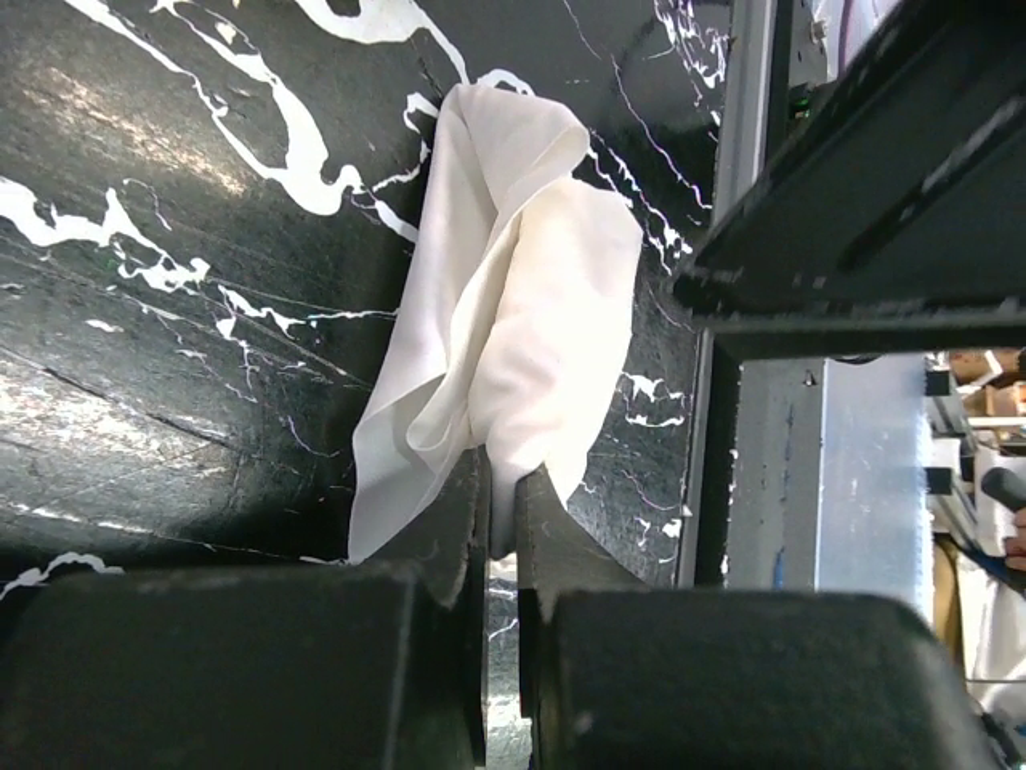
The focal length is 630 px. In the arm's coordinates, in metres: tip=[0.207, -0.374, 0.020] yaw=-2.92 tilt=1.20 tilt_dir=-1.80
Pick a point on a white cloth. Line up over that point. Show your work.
White cloth: pixel (507, 348)
Where the gripper would land: (471, 471)
Error right in the picture: about -0.009 m, ignoring height (the point only appears right of the landing spot because of the viewpoint)
Error up in the picture: about 0.028 m
Picture right, in the arm's axes = (cos(yaw), sin(yaw)) = (cos(-2.92), sin(-2.92)) = (-0.976, -0.220)
Picture up, in the arm's axes = (-sin(yaw), cos(yaw)) = (0.220, -0.976)
Move = error right * picture right + error up * picture up = -0.009 * (-0.976, -0.220) + 0.028 * (0.220, -0.976) = (0.015, -0.025) m
New position = tip + move = (0.207, -0.374) + (0.015, -0.025) = (0.222, -0.399) m
Distance to move = sqrt(0.015^2 + (-0.025)^2) = 0.029 m
Already lined up (within 0.02 m)? 0.029 >= 0.02, so no
